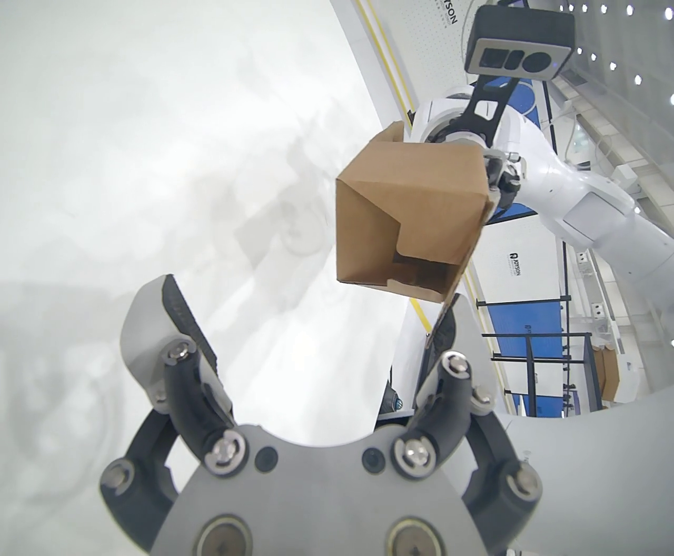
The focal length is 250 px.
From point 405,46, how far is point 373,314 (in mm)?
2948

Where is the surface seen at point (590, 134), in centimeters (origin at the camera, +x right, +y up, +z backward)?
(421.6, 233.1, -355.7)

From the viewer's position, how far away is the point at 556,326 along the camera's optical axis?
3.010m

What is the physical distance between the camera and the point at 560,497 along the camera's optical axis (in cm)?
30.9

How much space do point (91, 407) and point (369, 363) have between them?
359 mm

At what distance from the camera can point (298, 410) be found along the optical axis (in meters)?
0.284

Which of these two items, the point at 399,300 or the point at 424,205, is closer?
the point at 424,205

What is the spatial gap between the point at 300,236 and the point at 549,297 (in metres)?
3.952

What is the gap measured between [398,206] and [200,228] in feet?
0.554

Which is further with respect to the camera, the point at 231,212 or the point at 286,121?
the point at 286,121

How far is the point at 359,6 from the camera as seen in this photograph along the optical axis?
6.836ft

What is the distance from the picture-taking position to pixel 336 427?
335mm

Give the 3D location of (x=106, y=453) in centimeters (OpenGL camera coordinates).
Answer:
(-13.7, -10.8, -14.8)

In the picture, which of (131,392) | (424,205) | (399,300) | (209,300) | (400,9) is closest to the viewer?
(424,205)

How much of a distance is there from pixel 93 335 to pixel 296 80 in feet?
1.250

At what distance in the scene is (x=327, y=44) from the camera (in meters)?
0.411

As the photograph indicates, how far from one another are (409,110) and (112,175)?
3.109 meters

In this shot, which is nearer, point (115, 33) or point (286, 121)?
point (115, 33)

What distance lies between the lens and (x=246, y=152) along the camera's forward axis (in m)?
0.264

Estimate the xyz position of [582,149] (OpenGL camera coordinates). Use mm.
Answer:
(4116, 2103, -3634)

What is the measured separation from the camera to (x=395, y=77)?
94.56 inches

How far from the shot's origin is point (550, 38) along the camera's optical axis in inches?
5.50

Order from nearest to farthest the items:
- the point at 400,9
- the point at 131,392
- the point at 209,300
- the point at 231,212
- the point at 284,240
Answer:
the point at 131,392 < the point at 209,300 < the point at 231,212 < the point at 284,240 < the point at 400,9
